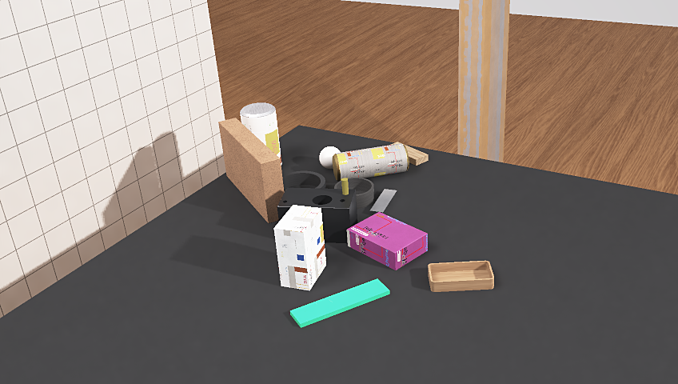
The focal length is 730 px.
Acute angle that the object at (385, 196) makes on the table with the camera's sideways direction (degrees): 69 degrees
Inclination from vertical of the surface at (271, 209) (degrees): 1 degree
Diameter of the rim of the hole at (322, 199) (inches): 1.2 inches
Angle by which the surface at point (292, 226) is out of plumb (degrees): 89 degrees
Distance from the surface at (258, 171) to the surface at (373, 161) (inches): 9.1 inches
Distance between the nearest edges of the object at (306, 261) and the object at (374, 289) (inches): 1.4 inches
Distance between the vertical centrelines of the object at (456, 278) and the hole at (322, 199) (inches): 9.7 inches
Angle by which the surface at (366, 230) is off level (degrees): 0 degrees
